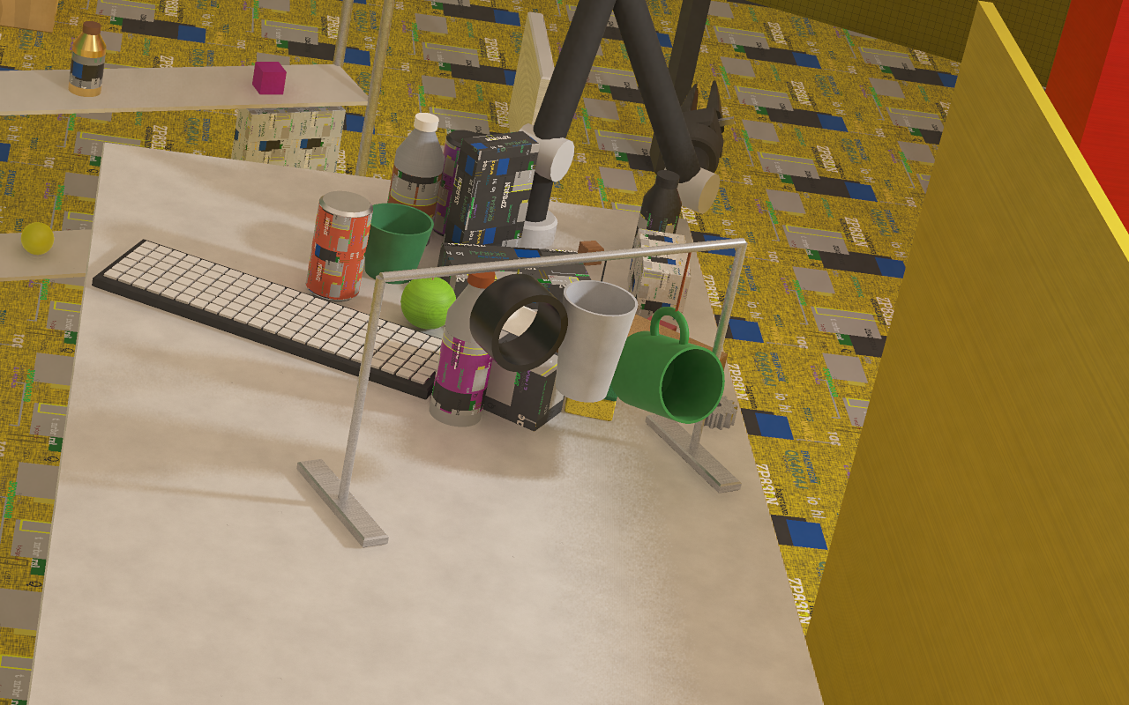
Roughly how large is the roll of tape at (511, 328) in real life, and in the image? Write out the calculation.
Actual size ≈ 9.1 cm
Endpoints: (487, 353), (549, 291)
Apparent size = √((549 − 487)² + (353 − 291)²) = 88 px
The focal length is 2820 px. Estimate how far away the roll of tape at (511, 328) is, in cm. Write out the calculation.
Distance from the camera = focal length × actual size ÷ apparent size = 2820 × 9.1 ÷ 88 = 291.6 cm
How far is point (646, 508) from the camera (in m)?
3.137
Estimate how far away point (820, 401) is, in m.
4.978
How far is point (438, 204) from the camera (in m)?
3.634
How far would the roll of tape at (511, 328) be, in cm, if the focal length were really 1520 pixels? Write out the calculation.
Distance from the camera = focal length × actual size ÷ apparent size = 1520 × 9.1 ÷ 88 = 157.2 cm
